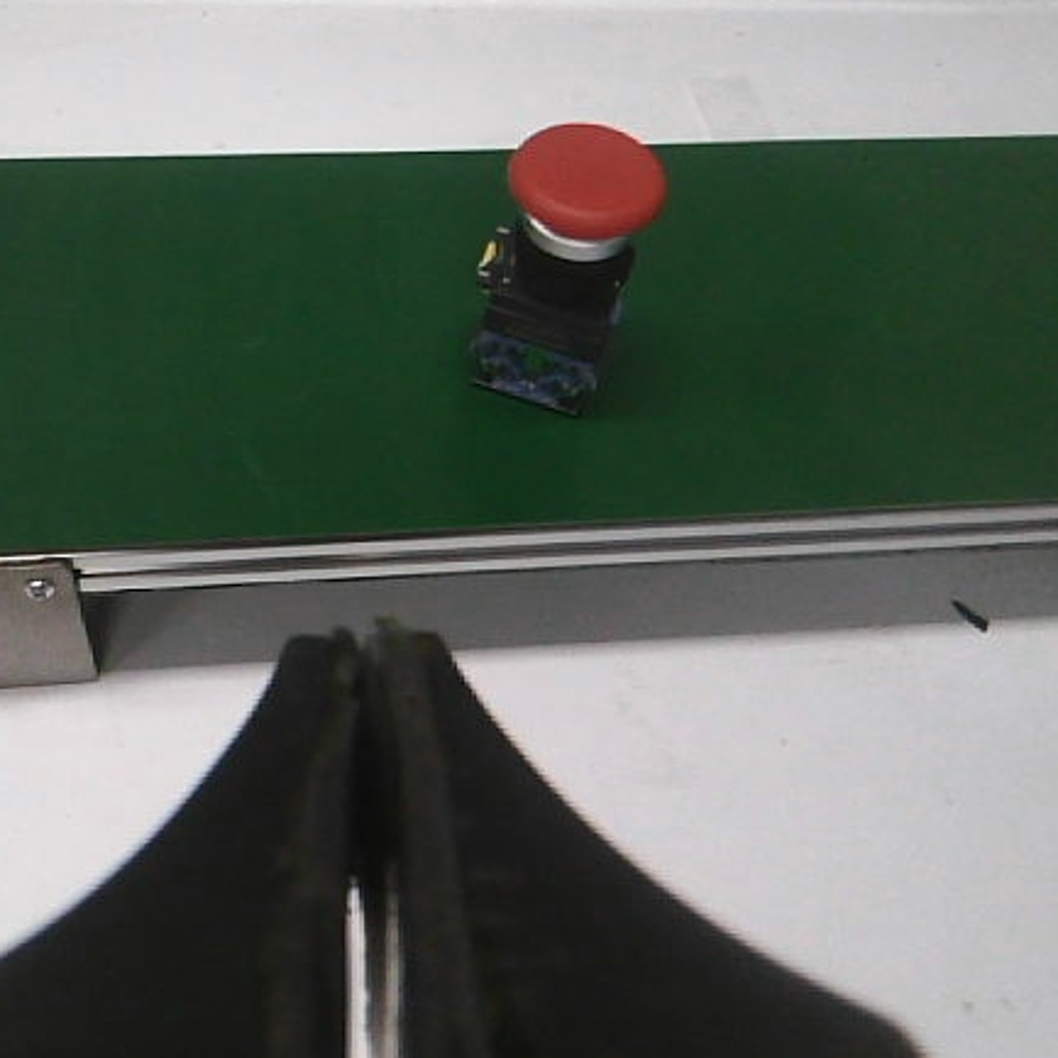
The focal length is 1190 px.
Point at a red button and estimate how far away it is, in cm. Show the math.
Location: (594, 186)
Edges: (509, 183), (665, 183)
Span in the image = 665 - 509 = 156 px
Physical span: about 3.9 cm
Distance = focal length * physical span / span in the image = 1190 * 3.9 / 156 = 29.8 cm
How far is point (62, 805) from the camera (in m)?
0.338
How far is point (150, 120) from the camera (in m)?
0.507
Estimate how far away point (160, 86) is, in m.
0.520
